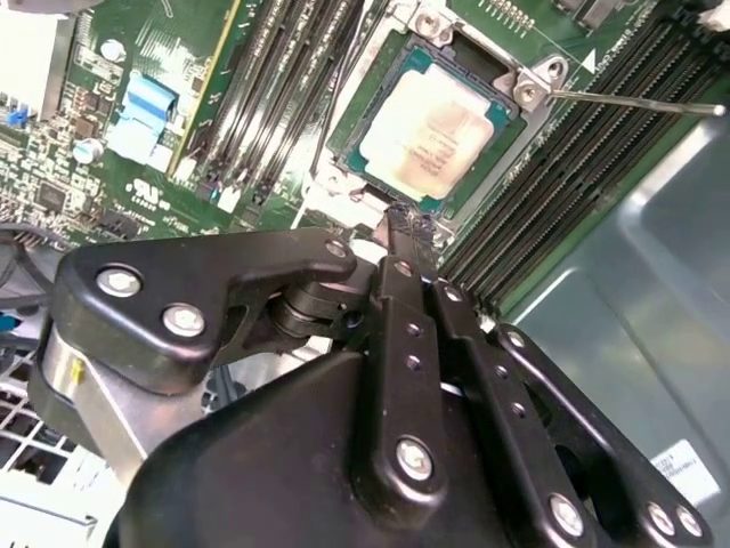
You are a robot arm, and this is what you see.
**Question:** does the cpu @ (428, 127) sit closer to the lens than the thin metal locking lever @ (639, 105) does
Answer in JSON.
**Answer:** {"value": false}

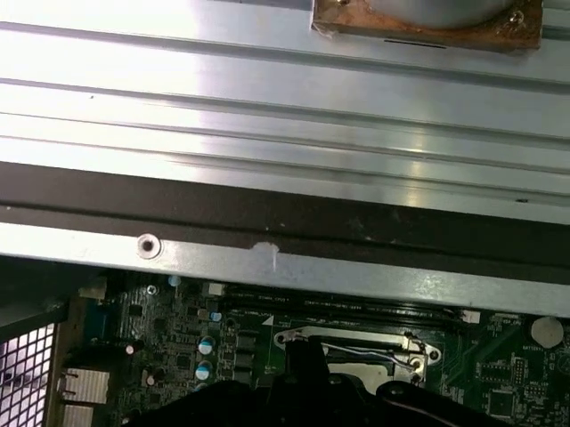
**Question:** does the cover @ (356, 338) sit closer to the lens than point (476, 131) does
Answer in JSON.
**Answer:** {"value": true}

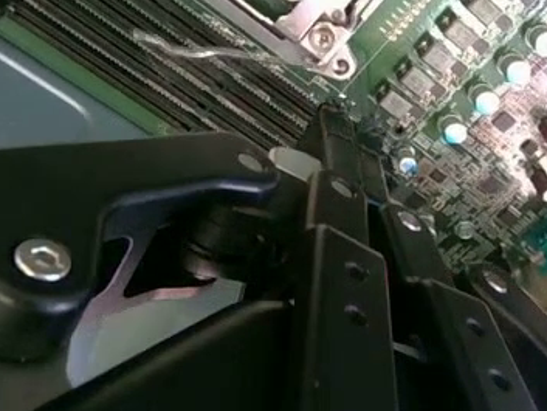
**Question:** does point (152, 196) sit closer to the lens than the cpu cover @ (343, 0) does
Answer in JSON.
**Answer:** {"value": true}

